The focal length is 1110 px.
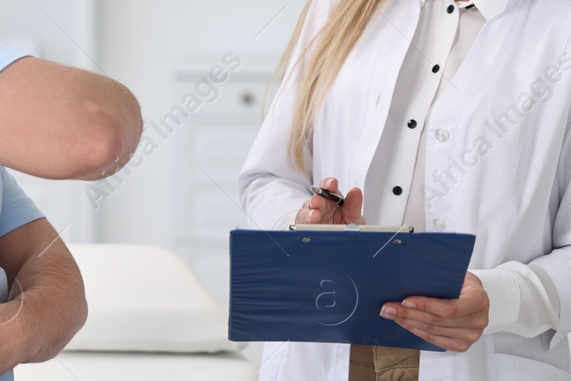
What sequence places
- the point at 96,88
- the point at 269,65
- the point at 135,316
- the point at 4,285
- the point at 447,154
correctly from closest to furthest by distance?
the point at 96,88 → the point at 4,285 → the point at 447,154 → the point at 135,316 → the point at 269,65

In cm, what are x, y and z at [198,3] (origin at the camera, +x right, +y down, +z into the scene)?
(-29, -62, 367)

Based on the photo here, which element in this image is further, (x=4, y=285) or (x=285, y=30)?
(x=285, y=30)

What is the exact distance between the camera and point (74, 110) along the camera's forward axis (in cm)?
93

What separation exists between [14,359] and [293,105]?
590mm

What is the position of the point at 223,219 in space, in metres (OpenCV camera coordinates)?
(-0.20, 0.09, 3.60)

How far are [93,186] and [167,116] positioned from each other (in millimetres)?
338

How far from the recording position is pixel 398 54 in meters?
1.41

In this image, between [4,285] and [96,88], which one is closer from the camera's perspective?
[96,88]

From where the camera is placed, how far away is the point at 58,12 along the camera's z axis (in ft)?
11.9

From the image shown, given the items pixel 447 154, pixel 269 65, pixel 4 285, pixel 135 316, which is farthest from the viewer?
pixel 269 65

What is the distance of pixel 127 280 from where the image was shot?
2.40 meters

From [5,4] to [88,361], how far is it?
1.73 m

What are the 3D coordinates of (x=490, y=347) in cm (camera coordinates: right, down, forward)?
(24, 18, 134)

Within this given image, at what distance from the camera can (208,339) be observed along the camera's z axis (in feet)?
7.59

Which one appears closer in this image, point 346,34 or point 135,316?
point 346,34

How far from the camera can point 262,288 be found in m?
1.15

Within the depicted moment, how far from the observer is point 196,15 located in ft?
12.0

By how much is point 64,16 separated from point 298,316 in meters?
2.62

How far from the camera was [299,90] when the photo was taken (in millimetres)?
1485

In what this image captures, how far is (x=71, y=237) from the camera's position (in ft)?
11.4

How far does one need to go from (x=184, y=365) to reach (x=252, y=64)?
1.53m

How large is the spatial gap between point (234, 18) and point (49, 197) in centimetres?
86
